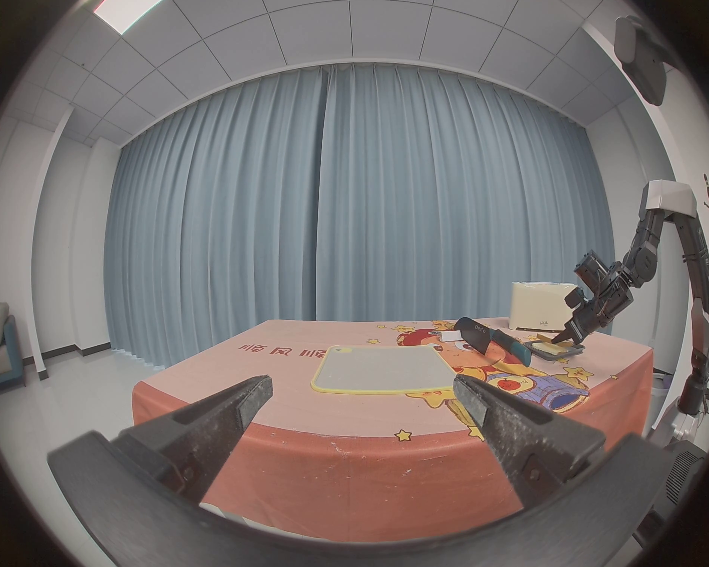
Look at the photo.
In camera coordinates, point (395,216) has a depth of 1.2 m.
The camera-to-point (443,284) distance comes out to 1.2 m.
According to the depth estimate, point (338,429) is 0.2 m from the camera.
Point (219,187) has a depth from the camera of 1.3 m.
